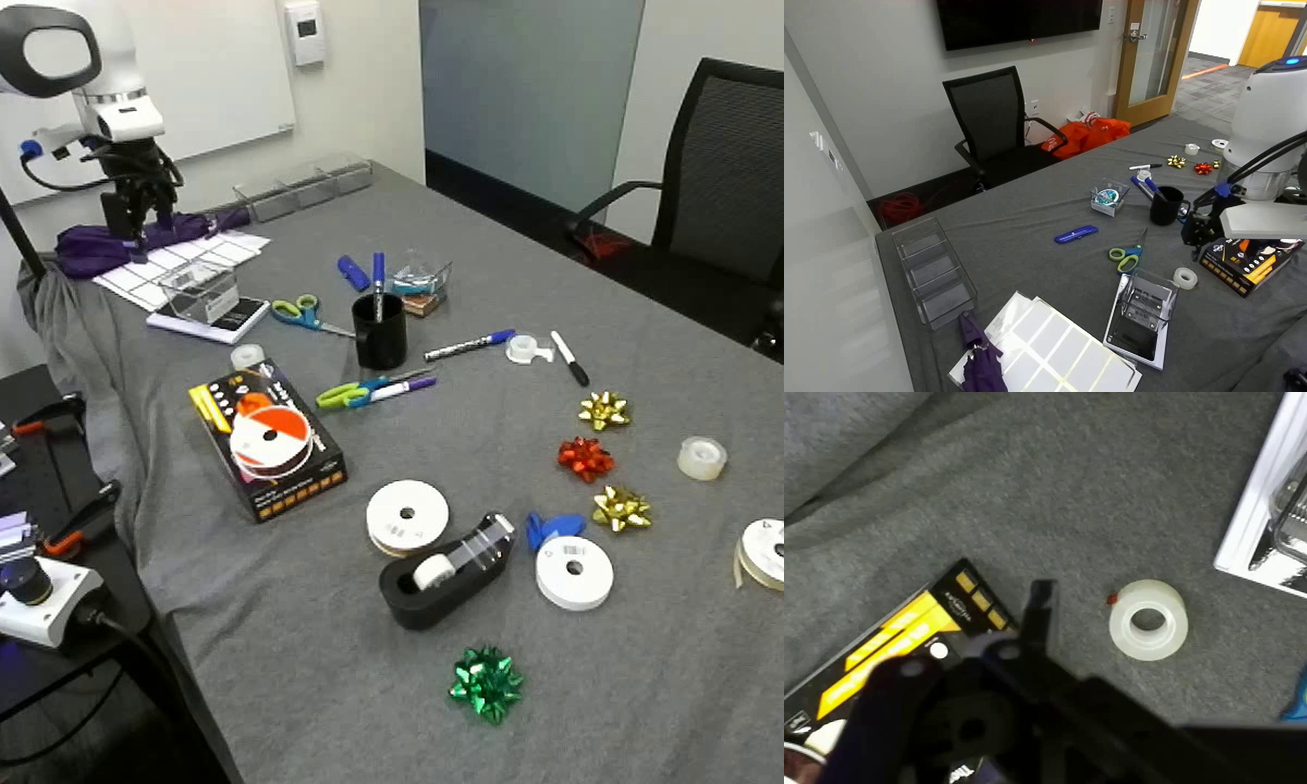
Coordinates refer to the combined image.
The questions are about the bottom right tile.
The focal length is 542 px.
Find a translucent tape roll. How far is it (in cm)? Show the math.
Pixel: (1147, 647)
Edges: (1149, 579), (1149, 661)
Apparent size = 661 - 579 = 82 px
Physical size ~ 5.9 cm
Distance from the camera = focal length * physical size / apparent size = 542 * 5.9 / 82 = 39.0 cm
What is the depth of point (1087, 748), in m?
0.085
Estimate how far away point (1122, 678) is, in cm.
41.1
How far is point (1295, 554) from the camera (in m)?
0.335
